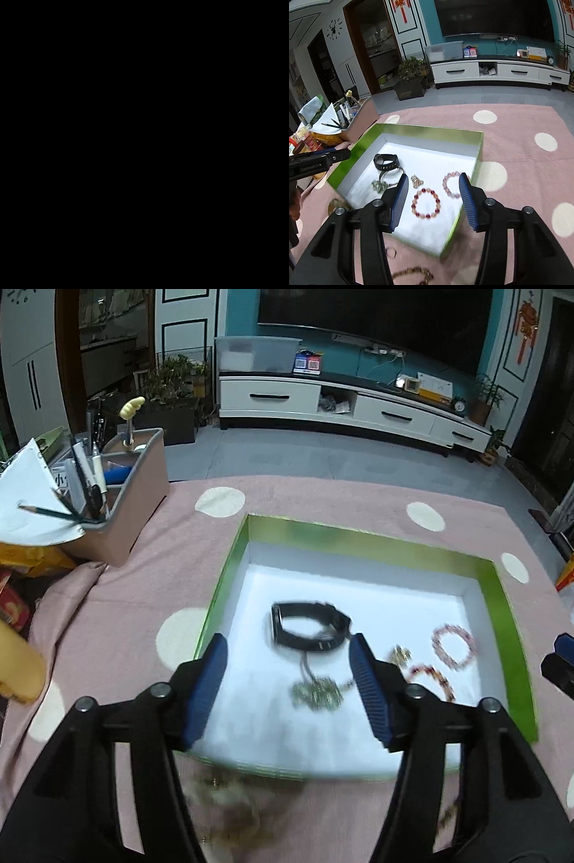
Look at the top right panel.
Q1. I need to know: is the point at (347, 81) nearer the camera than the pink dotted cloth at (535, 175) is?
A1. No.

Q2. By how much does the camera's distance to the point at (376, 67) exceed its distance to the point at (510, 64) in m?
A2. 1.36

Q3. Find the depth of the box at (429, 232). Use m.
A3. 0.19

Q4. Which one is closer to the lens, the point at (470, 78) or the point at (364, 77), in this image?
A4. point at (470, 78)

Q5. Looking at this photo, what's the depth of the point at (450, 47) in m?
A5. 1.34

